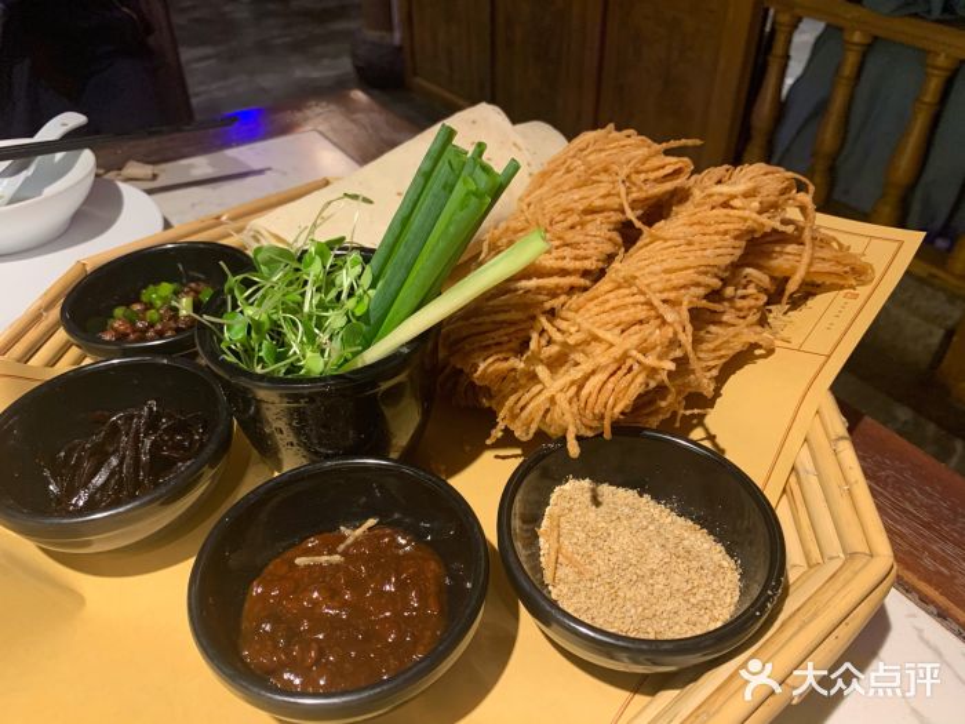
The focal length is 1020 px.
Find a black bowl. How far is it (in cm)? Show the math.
Pixel: (323, 513)
Opposite edges: (190, 621), (477, 521)
Size in pixels = sqrt((477 - 190)^2 + (621 - 521)^2) = 304 px
Actual size: about 10.2 cm
Depth = focal length * actual size / size in pixels = 1020 * 10.2 / 304 = 34.2 cm
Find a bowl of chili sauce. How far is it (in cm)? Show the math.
Pixel: (339, 588)
Opposite edges: (196, 643), (480, 533)
Size in pixels = sqrt((480 - 196)^2 + (643 - 533)^2) = 305 px
Actual size: about 9.8 cm
Depth = focal length * actual size / size in pixels = 1020 * 9.8 / 305 = 32.8 cm
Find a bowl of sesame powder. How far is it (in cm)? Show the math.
Pixel: (640, 549)
Opposite edges: (499, 513), (783, 585)
Size in pixels = sqrt((783 - 499)^2 + (585 - 513)^2) = 293 px
Actual size: about 10.2 cm
Depth = focal length * actual size / size in pixels = 1020 * 10.2 / 293 = 35.5 cm
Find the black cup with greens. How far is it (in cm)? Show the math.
Pixel: (303, 393)
Opposite edges: (207, 316), (419, 432)
Size in pixels = sqrt((419 - 207)^2 + (432 - 316)^2) = 242 px
Actual size: about 8.6 cm
Depth = focal length * actual size / size in pixels = 1020 * 8.6 / 242 = 36.2 cm
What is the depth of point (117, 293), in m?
0.469
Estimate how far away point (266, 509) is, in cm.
34.9
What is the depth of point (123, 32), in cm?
71.0
